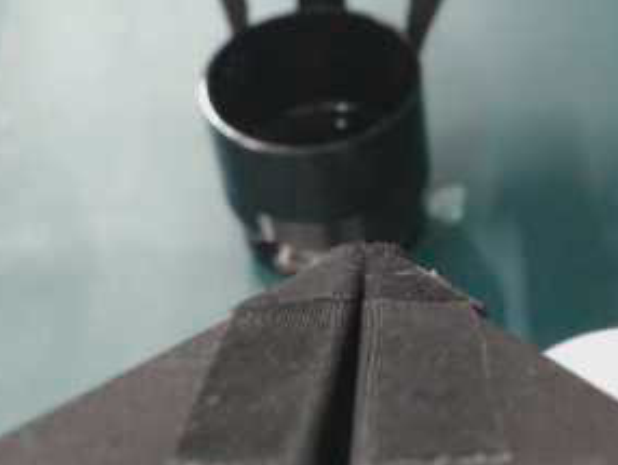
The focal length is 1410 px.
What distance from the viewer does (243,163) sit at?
0.418m

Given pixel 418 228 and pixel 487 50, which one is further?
pixel 487 50

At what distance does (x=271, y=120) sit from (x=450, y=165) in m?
0.072

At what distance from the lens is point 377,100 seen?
0.471 meters

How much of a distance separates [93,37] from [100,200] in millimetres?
96

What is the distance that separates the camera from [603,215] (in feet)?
1.592

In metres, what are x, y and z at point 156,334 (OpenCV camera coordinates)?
(-0.051, 0.034, 0.475)

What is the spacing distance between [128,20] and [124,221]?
0.117m

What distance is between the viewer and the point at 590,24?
556 mm

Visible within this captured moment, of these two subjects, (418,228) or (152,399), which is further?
(418,228)

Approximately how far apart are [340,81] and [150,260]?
9.3 centimetres

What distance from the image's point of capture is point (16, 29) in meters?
0.598

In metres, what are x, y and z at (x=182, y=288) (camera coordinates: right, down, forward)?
(-0.043, 0.019, 0.487)

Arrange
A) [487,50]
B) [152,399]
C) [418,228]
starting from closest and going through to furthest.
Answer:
[152,399], [418,228], [487,50]

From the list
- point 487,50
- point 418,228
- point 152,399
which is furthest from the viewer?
point 487,50

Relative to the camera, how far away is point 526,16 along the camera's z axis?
1.849ft

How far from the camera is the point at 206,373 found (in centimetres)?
10.6

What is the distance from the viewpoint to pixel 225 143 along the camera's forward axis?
0.421 meters

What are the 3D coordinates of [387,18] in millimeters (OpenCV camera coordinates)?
(32, -87, 574)

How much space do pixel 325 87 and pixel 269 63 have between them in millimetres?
24

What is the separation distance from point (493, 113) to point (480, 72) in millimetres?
25

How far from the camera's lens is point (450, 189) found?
503 mm
